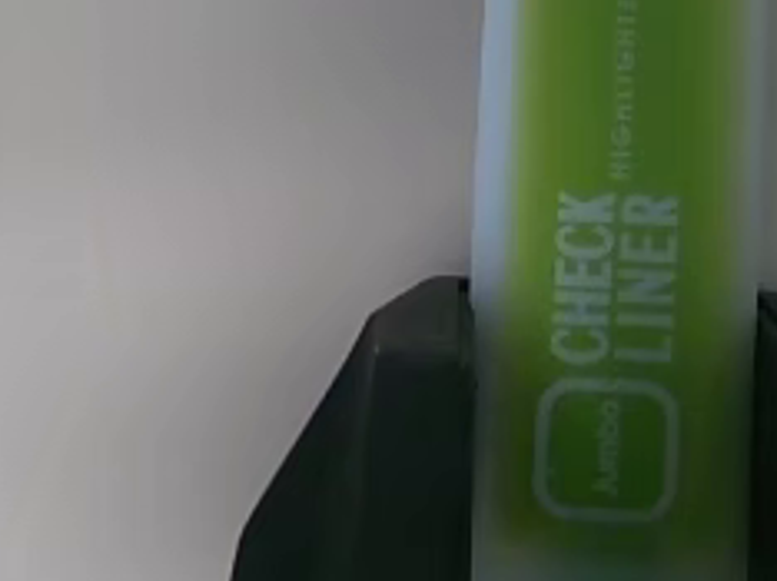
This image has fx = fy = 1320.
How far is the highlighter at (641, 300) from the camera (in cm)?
10.4
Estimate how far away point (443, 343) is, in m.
0.10
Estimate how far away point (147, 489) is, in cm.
12.9
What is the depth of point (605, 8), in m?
0.11
